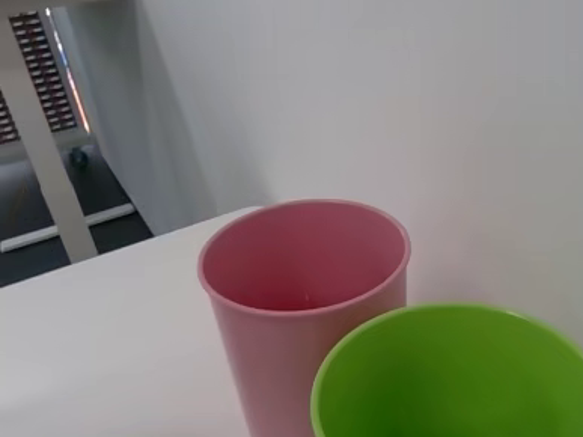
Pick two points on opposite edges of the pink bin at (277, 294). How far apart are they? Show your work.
Actual size ≈ 20.7 cm
Opposite edges: (247, 423), (332, 201)
Apparent size = √((332 - 247)² + (423 - 201)²) = 238 px
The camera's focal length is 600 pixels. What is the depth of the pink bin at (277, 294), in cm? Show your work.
Distance from the camera = focal length · actual size / apparent size = 600 · 20.7 / 238 = 52.2 cm
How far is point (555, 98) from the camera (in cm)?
41.7
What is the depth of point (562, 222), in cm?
44.9
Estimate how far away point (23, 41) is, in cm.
289.7
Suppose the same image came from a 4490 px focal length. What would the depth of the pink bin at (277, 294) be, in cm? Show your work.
Distance from the camera = focal length · actual size / apparent size = 4490 · 20.7 / 238 = 390.5 cm
